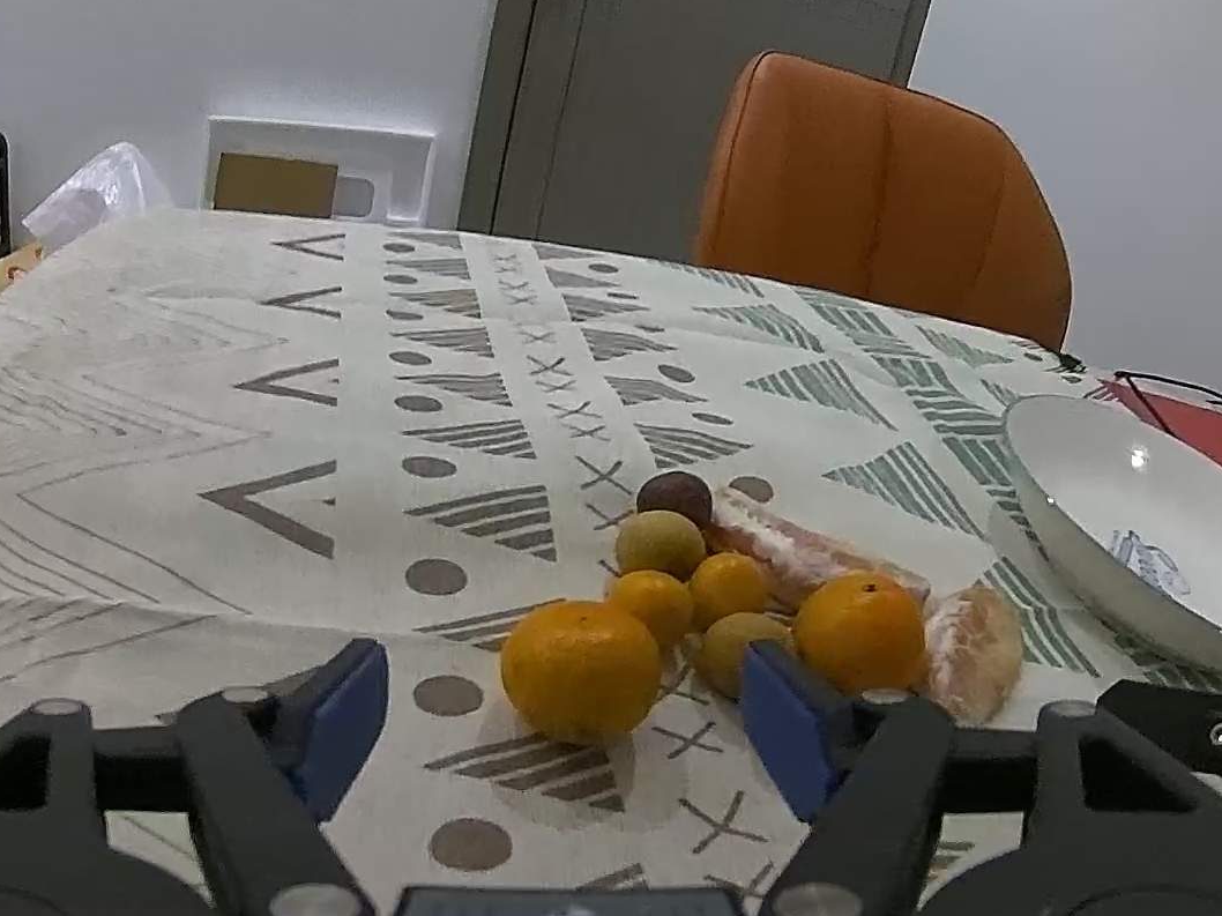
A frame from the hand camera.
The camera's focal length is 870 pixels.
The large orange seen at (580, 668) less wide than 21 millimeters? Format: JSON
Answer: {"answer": false}
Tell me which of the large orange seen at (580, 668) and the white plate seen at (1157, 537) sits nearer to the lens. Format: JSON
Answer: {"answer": "large orange"}
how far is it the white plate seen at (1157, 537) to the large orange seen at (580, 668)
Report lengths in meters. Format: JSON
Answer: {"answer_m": 0.342}
